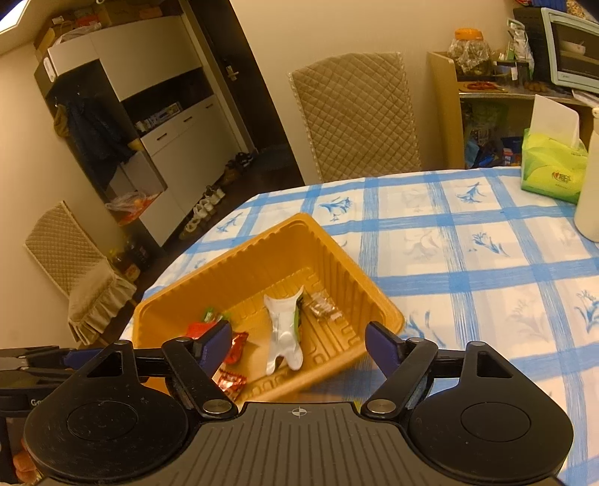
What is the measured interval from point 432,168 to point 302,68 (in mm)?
743

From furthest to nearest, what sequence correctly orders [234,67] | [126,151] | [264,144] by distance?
[264,144], [234,67], [126,151]

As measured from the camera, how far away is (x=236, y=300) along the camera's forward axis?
1.208ft

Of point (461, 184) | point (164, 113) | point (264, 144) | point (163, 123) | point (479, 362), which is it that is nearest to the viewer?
point (479, 362)

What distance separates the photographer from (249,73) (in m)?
2.46

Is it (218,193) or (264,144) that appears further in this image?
(264,144)

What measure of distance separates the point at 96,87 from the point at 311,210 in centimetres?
222.5

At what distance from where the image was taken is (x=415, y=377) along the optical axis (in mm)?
68

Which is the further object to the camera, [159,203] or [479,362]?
[159,203]

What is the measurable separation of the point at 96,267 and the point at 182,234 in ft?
2.59

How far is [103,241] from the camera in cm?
179.5

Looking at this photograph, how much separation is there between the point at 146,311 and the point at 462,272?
0.40 m

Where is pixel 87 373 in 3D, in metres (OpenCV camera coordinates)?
(-0.062, 0.034, 0.060)

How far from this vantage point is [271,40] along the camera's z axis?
95.0 cm

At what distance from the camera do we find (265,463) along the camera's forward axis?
0.134ft

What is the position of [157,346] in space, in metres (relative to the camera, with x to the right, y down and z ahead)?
(-0.182, 0.113, 0.316)

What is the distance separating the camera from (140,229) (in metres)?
1.90

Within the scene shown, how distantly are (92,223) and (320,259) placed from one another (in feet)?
7.00

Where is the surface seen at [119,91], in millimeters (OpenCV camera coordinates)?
(-1357, -1273, 1517)

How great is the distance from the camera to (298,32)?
2.941 feet

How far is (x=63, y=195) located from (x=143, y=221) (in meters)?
0.71

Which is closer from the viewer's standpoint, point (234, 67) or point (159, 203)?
point (159, 203)

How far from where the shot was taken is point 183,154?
7.224ft
